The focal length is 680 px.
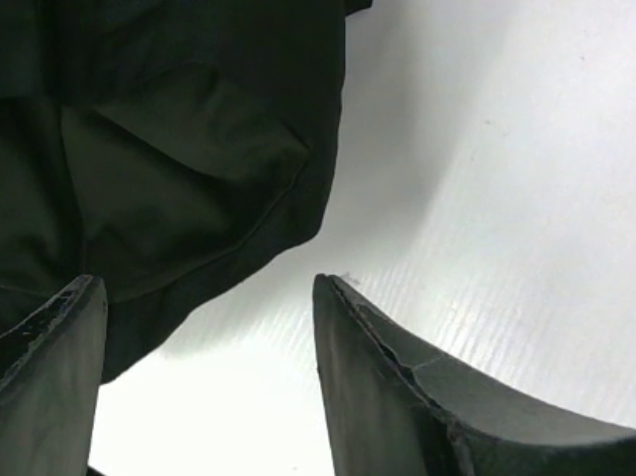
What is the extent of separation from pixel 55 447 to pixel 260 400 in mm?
238

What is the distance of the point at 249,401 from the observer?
13.02 inches

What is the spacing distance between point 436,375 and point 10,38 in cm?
25.8

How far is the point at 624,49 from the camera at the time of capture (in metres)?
0.315

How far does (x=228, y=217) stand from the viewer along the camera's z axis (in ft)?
1.027

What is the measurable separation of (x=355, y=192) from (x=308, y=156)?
7.7 centimetres

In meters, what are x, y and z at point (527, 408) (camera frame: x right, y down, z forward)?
(0.024, 0.019, 0.083)

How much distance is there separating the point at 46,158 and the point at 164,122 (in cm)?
6.7

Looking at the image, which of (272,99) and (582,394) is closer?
(272,99)

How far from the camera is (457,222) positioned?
32.1cm

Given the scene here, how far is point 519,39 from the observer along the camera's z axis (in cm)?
32.0

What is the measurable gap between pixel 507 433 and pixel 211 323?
0.899 feet

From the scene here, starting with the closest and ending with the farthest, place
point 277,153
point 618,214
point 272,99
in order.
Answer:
point 272,99 → point 277,153 → point 618,214

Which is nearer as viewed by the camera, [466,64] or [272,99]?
[272,99]

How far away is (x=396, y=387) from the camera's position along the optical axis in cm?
8.8

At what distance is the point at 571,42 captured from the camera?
31.7cm

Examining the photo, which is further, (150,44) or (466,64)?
(466,64)

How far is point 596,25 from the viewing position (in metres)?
0.317

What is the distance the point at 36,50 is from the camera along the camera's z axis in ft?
0.913

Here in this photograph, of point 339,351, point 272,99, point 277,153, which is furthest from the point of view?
point 277,153

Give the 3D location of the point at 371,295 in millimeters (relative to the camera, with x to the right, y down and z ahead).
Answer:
(23, 27, 325)

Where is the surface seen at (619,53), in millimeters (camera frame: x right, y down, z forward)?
(130, -81, 315)

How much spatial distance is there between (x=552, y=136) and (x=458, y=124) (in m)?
0.040
